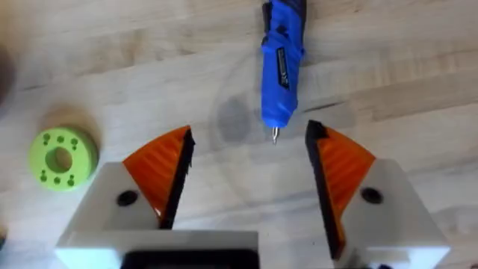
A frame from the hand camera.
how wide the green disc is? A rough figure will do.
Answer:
Approx. 9cm.
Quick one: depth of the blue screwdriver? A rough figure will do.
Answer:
Approx. 36cm.
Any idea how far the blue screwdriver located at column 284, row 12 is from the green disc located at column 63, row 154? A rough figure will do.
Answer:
Approx. 38cm.
